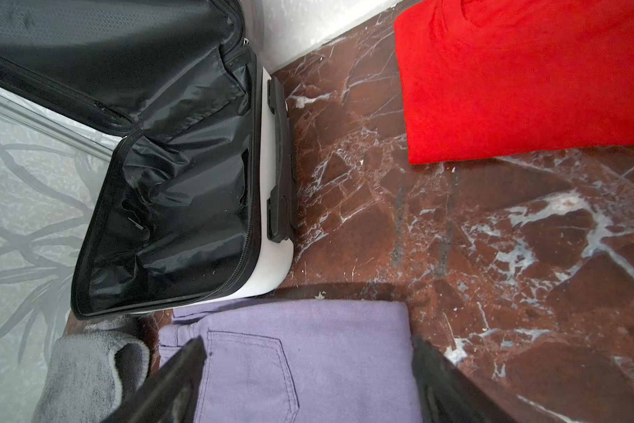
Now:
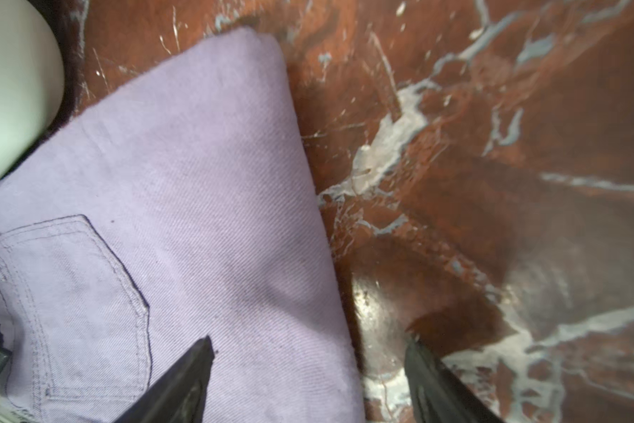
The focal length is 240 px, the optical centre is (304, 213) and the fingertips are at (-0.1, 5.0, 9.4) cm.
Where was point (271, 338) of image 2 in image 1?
out of view
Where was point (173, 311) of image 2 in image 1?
[317, 415]
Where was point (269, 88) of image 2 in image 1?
[404, 325]
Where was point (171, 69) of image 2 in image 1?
[365, 304]
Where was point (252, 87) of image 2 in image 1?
[399, 322]
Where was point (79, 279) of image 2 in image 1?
[253, 375]
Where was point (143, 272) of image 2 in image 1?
[303, 384]
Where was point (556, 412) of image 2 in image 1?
out of view
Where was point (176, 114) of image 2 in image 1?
[362, 320]
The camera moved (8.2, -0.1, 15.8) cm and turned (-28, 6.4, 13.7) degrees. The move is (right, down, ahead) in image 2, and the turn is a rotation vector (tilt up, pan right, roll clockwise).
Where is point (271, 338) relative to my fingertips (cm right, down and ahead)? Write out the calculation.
In image 1: out of view, so can't triangulate
Depth by eye ≈ 11.1 cm
Right of the camera ≈ -1.5 cm
Down from the camera ≈ 5.4 cm
From the fingertips = (right, down, depth) − fingertips = (-1.5, 5.4, 11.1) − (-0.1, 5.0, 9.4) = (-1.4, 0.4, 1.7) cm
Between the fingers? maybe
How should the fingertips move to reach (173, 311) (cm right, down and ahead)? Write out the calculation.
In image 1: (317, 415)
Lens distortion: small
Without the rotation = (317, 415) rotated by (28, -6.4, -13.7) degrees = (315, 261)
Disparity in x = 315 − 173 = 142 px
Pixels from centre = 315 − 304 = 11 px
Depth = (focal length × move right − pixels from centre × move ahead) / disparity = (240 × 8.2 − 11 × 15.8) / 142 = (1968 − 173.8) / 142 = 1794.2 / 142 = 12.6 cm
Right of the camera ≈ -6.8 cm
Down from the camera ≈ 4.9 cm
From the fingertips = (right, down, depth) − fingertips = (-6.8, 4.9, 12.6) − (-0.1, 5.0, 9.4) = (-6.7, -0.1, 3.2) cm
Between the fingers? no
